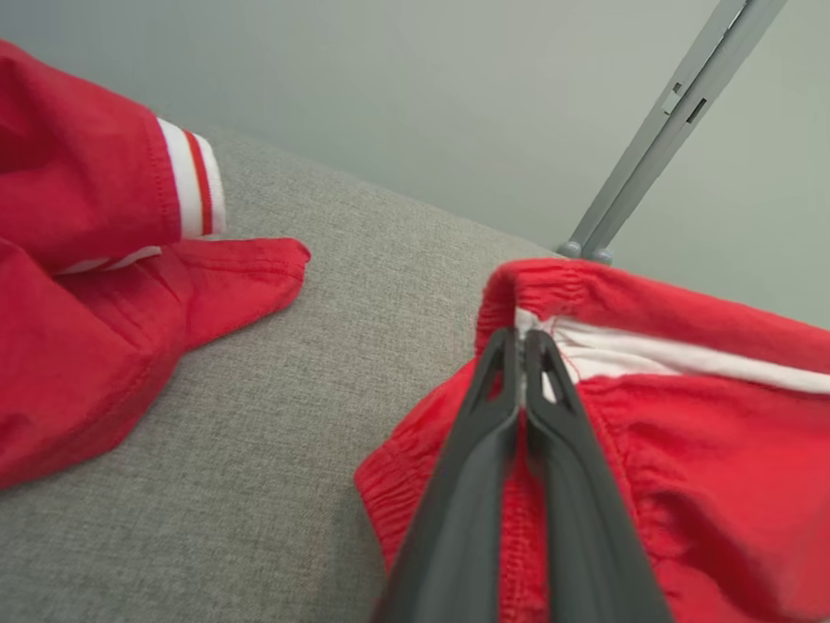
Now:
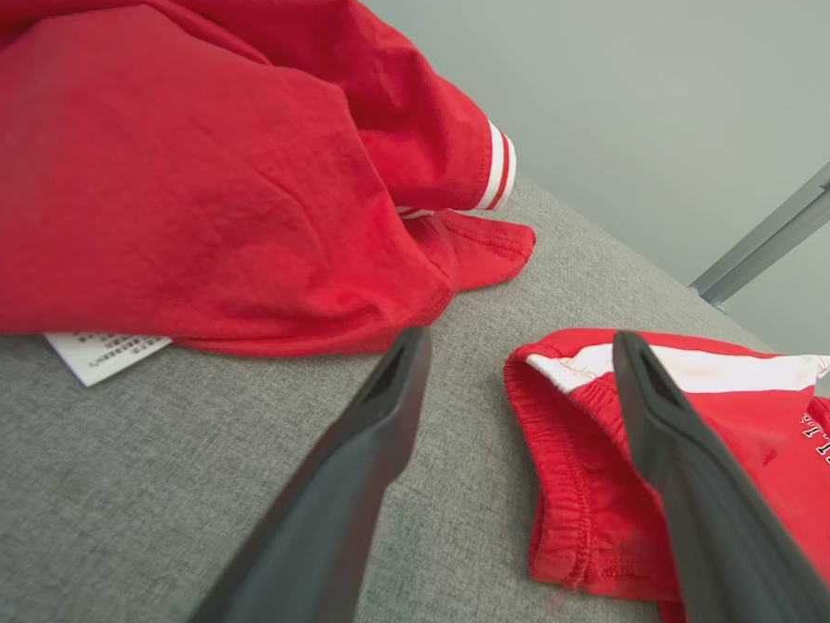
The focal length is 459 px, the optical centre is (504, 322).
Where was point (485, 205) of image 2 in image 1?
[197, 231]
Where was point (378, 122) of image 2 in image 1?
[2, 162]
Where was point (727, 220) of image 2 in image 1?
[586, 165]
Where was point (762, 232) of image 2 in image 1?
[622, 170]
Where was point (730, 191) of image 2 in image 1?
[580, 136]
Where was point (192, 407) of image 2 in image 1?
out of view
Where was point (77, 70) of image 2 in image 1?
out of view
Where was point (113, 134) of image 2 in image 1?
out of view
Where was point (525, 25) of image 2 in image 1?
out of view
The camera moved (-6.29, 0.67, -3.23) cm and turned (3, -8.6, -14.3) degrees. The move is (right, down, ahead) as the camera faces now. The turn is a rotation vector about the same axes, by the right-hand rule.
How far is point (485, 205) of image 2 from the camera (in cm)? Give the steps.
In image 1: (197, 231)
Lens distortion: small
With the camera's turn undone = (197, 231) rotated by (-3, 8.6, 14.3) degrees = (316, 203)
Parallax in x = 316 − 485 = -169 px
Pixels from centre = 316 − 504 = -188 px
Depth = (focal length × move right − pixels from centre × move ahead) / parallax = (459 × (-6.29) − (-188) × (-3.23)) / (-169) = (-2887.11 − 607.24) / (-169) = -3494.35 / (-169) = 20.7 cm
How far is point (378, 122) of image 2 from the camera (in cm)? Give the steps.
In image 1: (2, 162)
Lens distortion: too large to triangulate
Depth ≈ 18.3 cm
